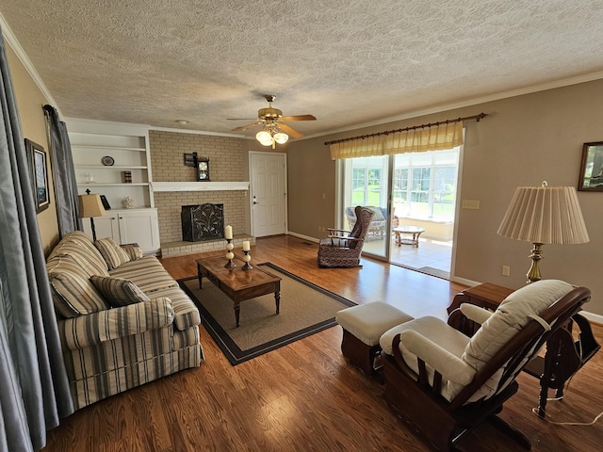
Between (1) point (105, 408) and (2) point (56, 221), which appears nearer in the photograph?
(1) point (105, 408)

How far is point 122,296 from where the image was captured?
196 cm

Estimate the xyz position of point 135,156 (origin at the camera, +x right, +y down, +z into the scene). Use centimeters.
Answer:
(-309, -129, 537)

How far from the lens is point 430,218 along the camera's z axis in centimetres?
714

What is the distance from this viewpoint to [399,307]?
3.24m

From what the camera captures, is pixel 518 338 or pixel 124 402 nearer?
pixel 518 338

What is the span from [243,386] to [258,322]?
882 mm

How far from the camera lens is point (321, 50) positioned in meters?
2.19

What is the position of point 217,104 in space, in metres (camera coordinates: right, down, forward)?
(-1.08, -1.56, 3.70)

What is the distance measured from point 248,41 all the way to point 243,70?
53 cm

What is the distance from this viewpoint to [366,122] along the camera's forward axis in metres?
4.90

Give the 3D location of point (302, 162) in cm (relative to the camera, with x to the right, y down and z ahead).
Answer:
(3, -144, 656)

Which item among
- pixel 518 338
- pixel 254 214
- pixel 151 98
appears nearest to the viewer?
pixel 518 338

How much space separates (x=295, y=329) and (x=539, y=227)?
81.0 inches

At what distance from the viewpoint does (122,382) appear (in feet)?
6.31

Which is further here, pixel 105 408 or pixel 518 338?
pixel 105 408

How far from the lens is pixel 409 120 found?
4305 mm

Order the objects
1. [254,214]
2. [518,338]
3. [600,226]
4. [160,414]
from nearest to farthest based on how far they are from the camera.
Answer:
[518,338] < [160,414] < [600,226] < [254,214]

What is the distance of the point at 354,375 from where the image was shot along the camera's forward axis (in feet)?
6.97

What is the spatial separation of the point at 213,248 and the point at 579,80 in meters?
5.66

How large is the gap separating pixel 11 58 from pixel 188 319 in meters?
2.21

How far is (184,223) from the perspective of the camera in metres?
5.84

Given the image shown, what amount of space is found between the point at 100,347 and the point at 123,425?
1.59ft
